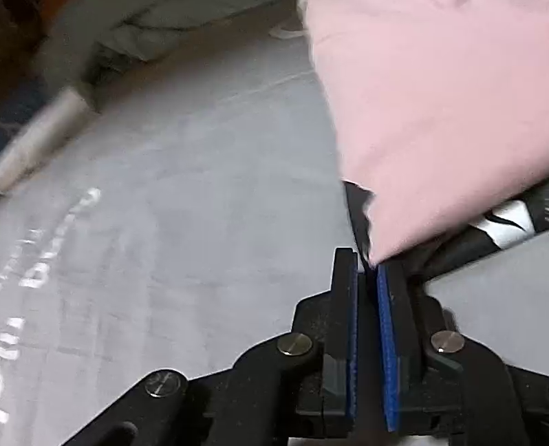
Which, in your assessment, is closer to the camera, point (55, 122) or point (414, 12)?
point (414, 12)

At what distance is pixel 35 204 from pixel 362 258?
1.232 ft

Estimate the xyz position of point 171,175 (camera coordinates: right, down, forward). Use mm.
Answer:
(-63, -27, 251)

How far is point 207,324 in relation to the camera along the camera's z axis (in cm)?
14.7

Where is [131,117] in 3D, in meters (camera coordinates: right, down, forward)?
(-0.153, -0.104, 0.416)

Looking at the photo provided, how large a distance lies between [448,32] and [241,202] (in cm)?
11.2

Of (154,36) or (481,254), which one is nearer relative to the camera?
(481,254)

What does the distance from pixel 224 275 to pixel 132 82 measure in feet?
1.632

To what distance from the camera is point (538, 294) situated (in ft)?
0.294

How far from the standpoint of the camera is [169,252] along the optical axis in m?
0.193

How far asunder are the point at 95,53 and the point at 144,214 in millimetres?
571

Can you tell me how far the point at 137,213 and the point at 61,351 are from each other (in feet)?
0.304

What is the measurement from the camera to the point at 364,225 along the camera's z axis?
124mm

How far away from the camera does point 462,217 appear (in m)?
0.105

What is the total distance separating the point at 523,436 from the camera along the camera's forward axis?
52 millimetres

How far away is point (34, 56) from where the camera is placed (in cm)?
106.3

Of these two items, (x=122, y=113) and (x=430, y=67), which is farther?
(x=122, y=113)

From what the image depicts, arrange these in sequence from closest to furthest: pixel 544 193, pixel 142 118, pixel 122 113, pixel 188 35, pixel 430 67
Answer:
pixel 544 193, pixel 430 67, pixel 142 118, pixel 122 113, pixel 188 35

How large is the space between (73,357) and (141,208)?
0.323 ft

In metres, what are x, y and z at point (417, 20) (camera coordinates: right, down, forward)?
(0.054, -0.078, 0.144)

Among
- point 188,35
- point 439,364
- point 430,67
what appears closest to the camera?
point 439,364

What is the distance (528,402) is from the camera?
0.062 meters

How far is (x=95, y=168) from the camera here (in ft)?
1.151
